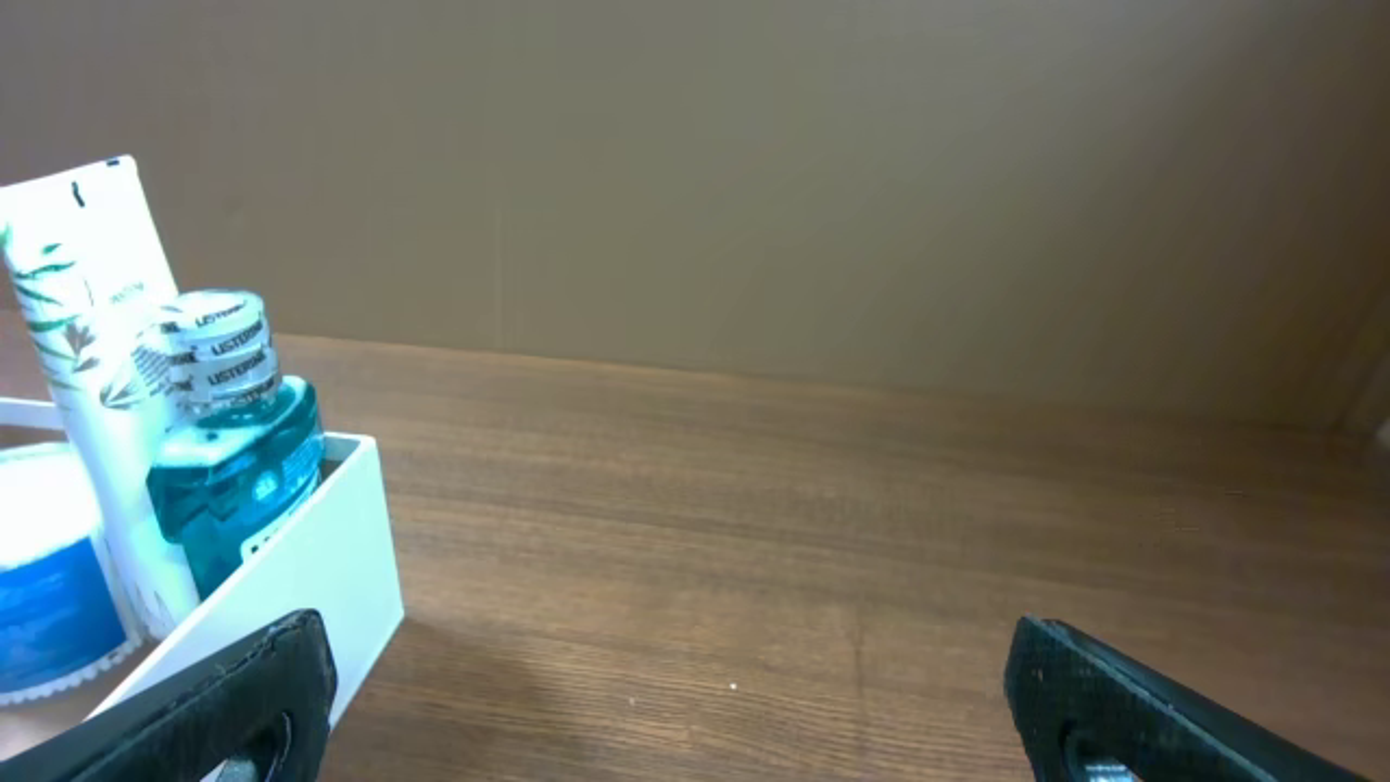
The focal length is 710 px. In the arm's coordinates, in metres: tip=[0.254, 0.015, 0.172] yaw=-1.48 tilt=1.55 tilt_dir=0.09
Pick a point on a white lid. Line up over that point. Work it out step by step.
White lid: at (51, 513)
Going straight down, the gripper lands: below the picture
Error right in the picture ≈ -0.248 m
Error up in the picture ≈ 0.155 m
Picture right, in the arm's axes = (cos(yaw), sin(yaw)) = (cos(-1.48), sin(-1.48)) = (0.091, -0.996)
Picture up, in the arm's axes = (-sin(yaw), cos(yaw)) = (0.996, 0.091)
Move = error right · picture right + error up · picture up = -0.248 · (0.091, -0.996) + 0.155 · (0.996, 0.091) = (0.132, 0.261) m
Target = tip + move = (0.254, 0.015) + (0.132, 0.261) = (0.386, 0.276) m
Distance to move = √(0.132² + 0.261²) = 0.292 m
Lined up to begin with (within 0.02 m)? 0.292 ≥ 0.02, so no
